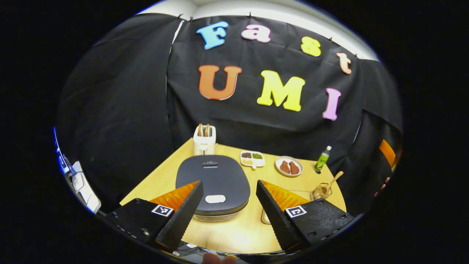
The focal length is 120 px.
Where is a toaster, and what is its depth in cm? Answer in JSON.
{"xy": [204, 140], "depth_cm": 55.1}
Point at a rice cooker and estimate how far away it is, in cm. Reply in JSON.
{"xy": [213, 185], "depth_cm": 26.3}
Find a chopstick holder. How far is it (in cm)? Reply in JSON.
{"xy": [321, 191], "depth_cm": 36.5}
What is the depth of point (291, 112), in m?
0.775
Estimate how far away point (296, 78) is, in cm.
65.8
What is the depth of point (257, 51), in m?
0.610
